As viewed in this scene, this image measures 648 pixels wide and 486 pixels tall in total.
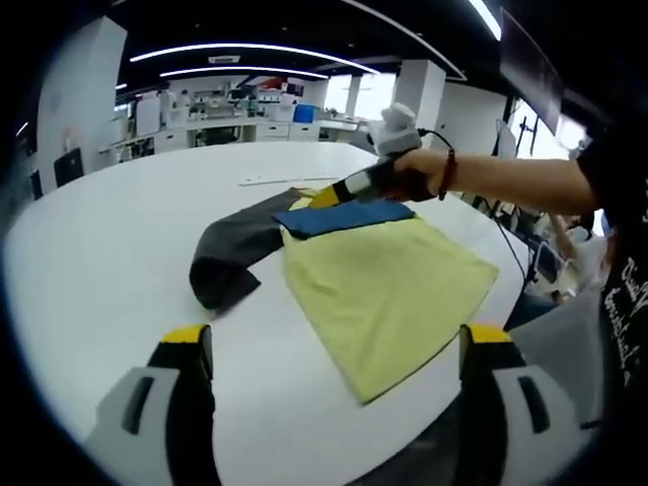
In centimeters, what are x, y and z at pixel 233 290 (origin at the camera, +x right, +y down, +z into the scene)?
(-12.0, 6.2, 23.2)

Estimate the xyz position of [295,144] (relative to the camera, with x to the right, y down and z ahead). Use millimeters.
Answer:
(-200, -490, 1024)

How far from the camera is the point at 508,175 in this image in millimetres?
196

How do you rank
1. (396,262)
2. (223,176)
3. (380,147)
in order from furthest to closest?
(223,176), (396,262), (380,147)

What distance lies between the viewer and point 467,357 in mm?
74

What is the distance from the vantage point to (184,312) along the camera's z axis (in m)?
0.192

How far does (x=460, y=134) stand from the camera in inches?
154.21

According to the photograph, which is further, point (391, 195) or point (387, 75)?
point (387, 75)

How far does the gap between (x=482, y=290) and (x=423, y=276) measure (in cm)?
12.3

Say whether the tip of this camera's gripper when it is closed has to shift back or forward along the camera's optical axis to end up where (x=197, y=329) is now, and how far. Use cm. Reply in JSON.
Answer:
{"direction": "back", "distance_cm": 3.7}

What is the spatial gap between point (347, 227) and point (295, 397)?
297mm

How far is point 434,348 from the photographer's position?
0.672 feet

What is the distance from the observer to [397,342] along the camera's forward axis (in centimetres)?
21.0

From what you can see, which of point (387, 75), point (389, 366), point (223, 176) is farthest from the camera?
point (387, 75)

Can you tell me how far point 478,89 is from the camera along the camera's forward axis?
313.9 cm

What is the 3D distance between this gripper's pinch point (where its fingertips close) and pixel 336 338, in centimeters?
10.0

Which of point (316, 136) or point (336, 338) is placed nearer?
point (336, 338)

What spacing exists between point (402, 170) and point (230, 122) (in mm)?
2593

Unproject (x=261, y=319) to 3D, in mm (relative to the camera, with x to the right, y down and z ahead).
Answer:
(-79, 89, 213)

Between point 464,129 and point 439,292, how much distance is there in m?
5.230

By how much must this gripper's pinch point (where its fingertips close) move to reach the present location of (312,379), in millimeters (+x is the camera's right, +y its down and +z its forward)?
(-17, 80, 43)

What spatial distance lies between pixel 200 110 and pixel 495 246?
218.71 inches

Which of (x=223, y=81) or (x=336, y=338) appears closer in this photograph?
(x=336, y=338)

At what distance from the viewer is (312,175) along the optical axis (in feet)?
2.048

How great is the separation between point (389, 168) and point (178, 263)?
12.75 inches

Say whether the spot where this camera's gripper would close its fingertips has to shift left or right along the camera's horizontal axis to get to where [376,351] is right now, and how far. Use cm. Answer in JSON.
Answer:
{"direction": "right", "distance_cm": 4.7}

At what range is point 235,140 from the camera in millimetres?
2780
